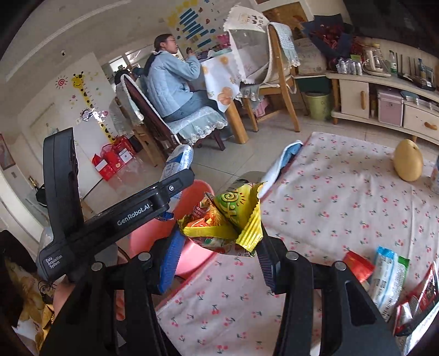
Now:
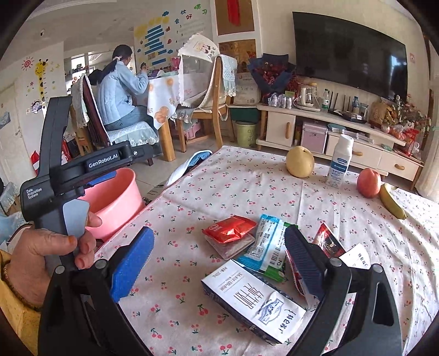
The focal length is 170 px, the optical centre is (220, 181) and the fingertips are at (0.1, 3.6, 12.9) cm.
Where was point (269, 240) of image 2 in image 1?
[385, 290]
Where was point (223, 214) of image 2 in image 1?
[335, 247]
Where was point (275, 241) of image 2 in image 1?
[389, 290]
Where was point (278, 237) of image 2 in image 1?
[393, 283]
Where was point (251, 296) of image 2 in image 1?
out of view
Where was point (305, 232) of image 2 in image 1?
[414, 267]
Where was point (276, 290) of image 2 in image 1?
out of view
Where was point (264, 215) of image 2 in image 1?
[380, 247]
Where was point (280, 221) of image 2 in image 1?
[395, 255]
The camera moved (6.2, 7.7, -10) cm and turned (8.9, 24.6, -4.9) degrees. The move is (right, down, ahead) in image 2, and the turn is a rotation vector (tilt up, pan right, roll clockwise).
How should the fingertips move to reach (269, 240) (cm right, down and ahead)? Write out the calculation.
Match in image 1: (385, 290)
Lens distortion: too large to triangulate
Depth by eye: about 24.4 cm
Right of the camera: about 7.6 cm
Down from the camera: about 9.2 cm
From the fingertips = (right, down, depth) - fingertips = (7.6, 9.2, 24.4) - (0.1, 3.6, 12.9) = (7.5, 5.6, 11.5) cm
Between the fingers? no
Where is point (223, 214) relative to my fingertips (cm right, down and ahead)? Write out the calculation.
Match in image 1: (335, 247)
Lens distortion: too large to triangulate
Depth by eye: about 33.0 cm
Right of the camera: about 0.5 cm
Down from the camera: about 6.6 cm
From the fingertips = (right, down, depth) - fingertips = (0.5, 6.6, 33.0) - (0.1, 3.6, 12.9) = (0.4, 3.0, 20.1) cm
Between the fingers? no
